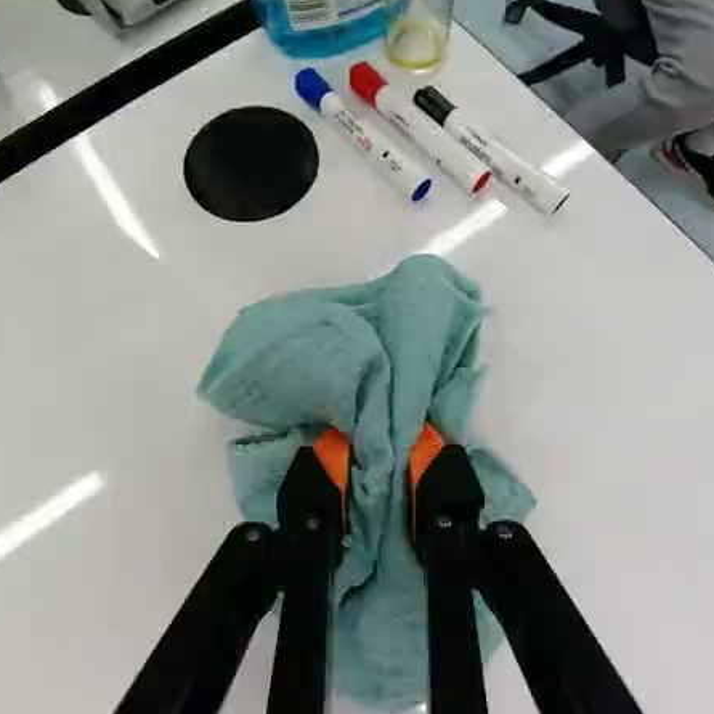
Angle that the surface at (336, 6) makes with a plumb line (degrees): 1°
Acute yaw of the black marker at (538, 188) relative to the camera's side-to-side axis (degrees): 42°
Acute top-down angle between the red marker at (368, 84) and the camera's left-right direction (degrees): 48°
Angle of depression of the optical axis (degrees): 75°
